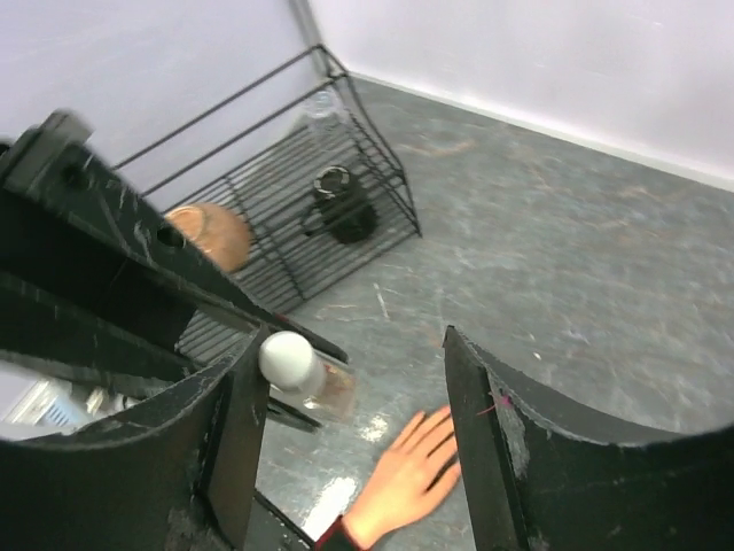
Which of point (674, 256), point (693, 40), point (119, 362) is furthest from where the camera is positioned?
point (674, 256)

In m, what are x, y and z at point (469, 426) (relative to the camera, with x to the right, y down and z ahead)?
(0.027, 0.038, 0.114)

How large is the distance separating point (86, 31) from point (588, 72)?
713 mm

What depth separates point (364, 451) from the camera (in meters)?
0.592

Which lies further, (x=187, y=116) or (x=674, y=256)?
(x=187, y=116)

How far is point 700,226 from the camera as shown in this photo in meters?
0.618

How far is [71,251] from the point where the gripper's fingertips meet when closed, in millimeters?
102

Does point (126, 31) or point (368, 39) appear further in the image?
point (368, 39)

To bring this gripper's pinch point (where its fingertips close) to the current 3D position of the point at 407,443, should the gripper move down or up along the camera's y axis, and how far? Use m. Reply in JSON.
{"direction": "down", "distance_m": 0.189}

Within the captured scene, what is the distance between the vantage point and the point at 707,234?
611 mm

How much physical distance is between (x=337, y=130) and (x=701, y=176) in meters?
0.536

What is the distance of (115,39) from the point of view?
644mm

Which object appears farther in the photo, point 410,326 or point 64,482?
point 410,326

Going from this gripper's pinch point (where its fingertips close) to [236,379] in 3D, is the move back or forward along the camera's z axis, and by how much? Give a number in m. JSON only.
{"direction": "back", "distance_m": 0.045}

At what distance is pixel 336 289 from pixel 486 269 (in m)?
0.233

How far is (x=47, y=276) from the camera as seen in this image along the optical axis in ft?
0.479

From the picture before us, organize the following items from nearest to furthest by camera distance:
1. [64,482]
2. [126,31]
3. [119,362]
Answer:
[64,482] < [119,362] < [126,31]

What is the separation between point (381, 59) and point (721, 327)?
724 mm

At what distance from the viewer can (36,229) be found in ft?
0.454

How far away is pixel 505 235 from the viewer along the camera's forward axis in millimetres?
683

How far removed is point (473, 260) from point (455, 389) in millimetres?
568

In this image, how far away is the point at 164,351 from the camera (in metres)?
0.153

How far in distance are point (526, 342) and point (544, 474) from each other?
0.573 m

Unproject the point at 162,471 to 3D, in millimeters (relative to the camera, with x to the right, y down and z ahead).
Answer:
(-30, 29, 67)

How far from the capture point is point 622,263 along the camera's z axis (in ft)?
2.038

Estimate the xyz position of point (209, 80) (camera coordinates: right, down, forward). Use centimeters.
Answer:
(-27.7, -34.8, 79.3)

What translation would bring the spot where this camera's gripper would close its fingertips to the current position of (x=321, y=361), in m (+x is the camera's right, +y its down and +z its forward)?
(-0.013, 0.009, 0.008)
